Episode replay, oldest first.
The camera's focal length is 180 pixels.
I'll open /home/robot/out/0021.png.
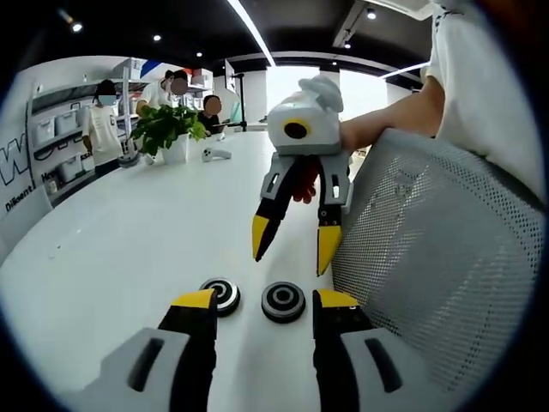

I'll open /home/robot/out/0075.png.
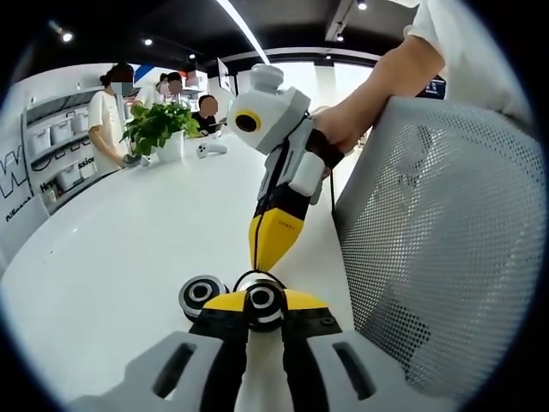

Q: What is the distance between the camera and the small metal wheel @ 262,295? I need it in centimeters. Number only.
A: 12.6
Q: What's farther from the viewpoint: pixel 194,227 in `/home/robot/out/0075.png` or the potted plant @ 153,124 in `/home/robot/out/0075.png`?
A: potted plant @ 153,124 in `/home/robot/out/0075.png`
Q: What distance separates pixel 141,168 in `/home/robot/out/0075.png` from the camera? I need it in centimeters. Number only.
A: 71.6
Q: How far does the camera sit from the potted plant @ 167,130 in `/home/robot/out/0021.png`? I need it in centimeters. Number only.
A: 62.1
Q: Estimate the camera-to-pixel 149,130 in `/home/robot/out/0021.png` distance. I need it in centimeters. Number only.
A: 59.6
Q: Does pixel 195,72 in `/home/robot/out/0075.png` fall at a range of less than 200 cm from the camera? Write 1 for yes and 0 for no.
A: 0
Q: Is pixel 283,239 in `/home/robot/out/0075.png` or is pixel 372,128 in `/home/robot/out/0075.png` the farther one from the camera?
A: pixel 372,128 in `/home/robot/out/0075.png`
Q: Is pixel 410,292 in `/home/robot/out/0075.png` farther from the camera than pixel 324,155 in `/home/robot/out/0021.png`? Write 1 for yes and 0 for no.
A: 0
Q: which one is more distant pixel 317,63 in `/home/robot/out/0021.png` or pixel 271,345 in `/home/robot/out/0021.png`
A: pixel 317,63 in `/home/robot/out/0021.png`
